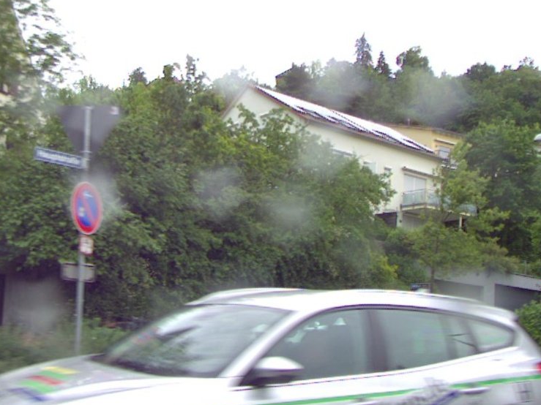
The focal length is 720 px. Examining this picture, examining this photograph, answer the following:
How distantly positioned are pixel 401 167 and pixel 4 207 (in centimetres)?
3920

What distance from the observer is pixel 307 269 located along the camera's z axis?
94.7ft

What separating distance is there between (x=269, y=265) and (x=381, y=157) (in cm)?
2882

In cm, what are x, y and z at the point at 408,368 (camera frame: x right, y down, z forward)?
(85, 102, 474)

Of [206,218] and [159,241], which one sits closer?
[159,241]

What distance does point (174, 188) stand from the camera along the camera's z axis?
22.3m

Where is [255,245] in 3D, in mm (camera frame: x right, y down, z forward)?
(-558, 1446, 25555)

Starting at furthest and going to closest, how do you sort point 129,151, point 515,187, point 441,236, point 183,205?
1. point 515,187
2. point 441,236
3. point 183,205
4. point 129,151

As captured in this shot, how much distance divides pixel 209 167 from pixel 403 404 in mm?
23885

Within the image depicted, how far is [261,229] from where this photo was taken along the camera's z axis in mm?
27004

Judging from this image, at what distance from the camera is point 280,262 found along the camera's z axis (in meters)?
26.2

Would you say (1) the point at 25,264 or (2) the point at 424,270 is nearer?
(1) the point at 25,264

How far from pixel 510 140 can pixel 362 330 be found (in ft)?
176

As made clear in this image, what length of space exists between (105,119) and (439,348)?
15.8 feet

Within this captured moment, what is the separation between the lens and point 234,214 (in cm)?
2518

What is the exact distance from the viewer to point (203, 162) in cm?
2694

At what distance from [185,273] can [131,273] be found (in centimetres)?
235

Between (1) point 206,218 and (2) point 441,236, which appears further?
(2) point 441,236

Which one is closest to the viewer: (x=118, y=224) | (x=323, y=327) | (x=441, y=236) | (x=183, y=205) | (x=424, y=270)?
(x=323, y=327)

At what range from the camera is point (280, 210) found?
26939mm

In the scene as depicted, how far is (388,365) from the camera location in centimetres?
483

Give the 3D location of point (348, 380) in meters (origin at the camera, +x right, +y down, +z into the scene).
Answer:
(0.46, 1.03, 4.44)

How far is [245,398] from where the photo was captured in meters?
3.89
